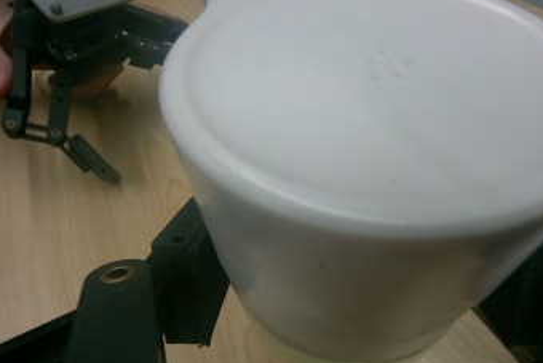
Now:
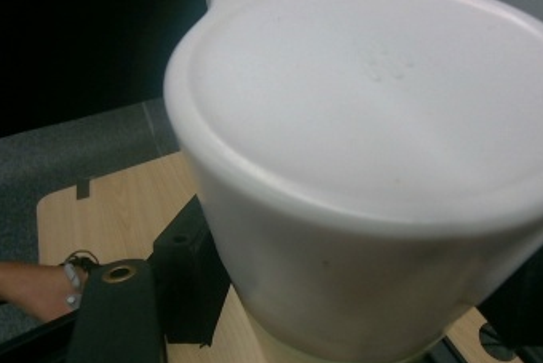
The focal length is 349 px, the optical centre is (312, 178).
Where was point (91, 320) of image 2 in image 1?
on the gripper
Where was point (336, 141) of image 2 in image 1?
moved
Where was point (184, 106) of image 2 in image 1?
moved
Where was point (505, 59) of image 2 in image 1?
moved
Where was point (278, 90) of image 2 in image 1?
moved
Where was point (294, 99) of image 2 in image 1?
moved
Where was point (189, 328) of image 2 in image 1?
on the gripper
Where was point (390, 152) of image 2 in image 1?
moved
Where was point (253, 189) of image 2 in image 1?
moved
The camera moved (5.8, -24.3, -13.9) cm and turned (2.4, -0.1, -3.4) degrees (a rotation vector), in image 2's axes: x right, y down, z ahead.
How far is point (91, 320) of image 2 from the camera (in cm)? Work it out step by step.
Same point in image 1: it moves with the camera, so can't triangulate
Depth ≈ 5.9 cm
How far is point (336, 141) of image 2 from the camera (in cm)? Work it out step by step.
Same point in image 1: it moved, so can't triangulate
Depth ≈ 5.2 cm
